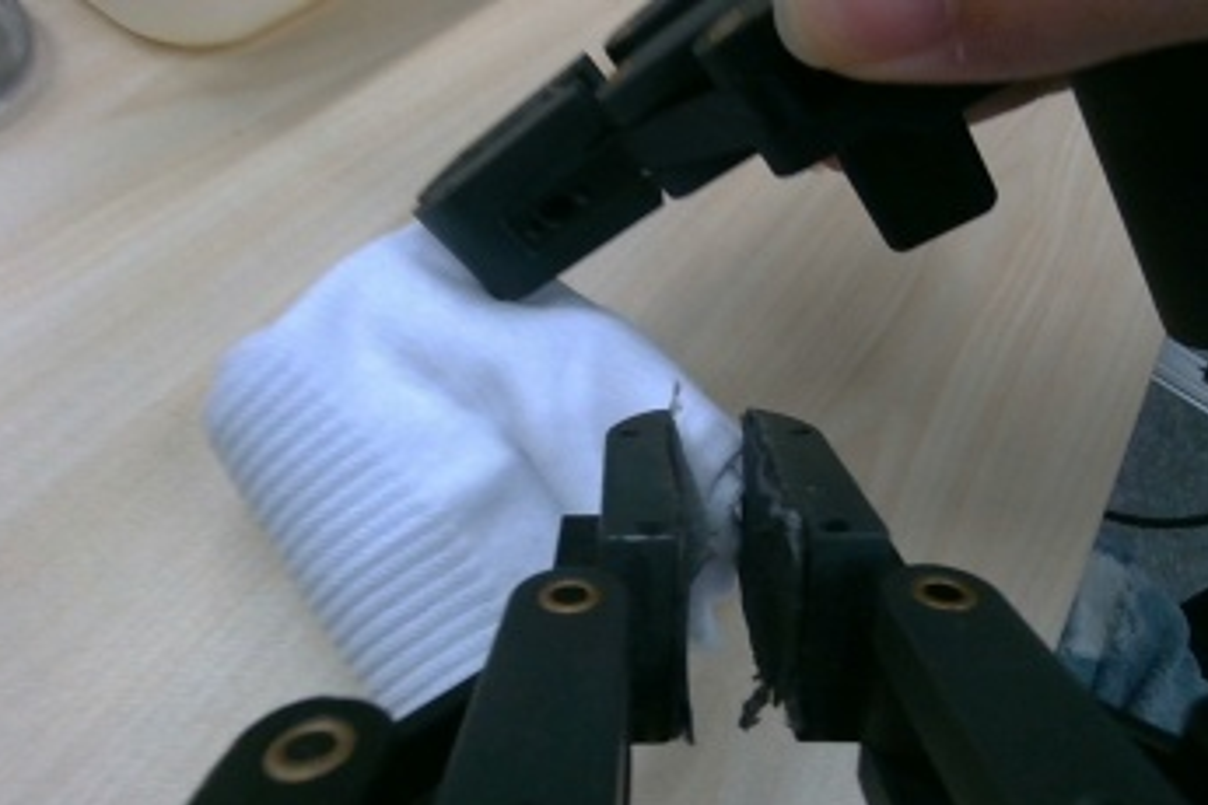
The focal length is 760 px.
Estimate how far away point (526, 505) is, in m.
0.113
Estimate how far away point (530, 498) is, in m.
0.109
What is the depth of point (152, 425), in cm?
15.5
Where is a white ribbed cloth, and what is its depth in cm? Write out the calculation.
Pixel: (418, 407)
Opposite edges: (306, 590), (662, 353)
Apparent size = sqrt((662 - 306)^2 + (590 - 353)^2) = 428 px
Actual size ≈ 7.0 cm
Distance from the camera = focal length * actual size / apparent size = 760 * 7.0 / 428 = 12.4 cm
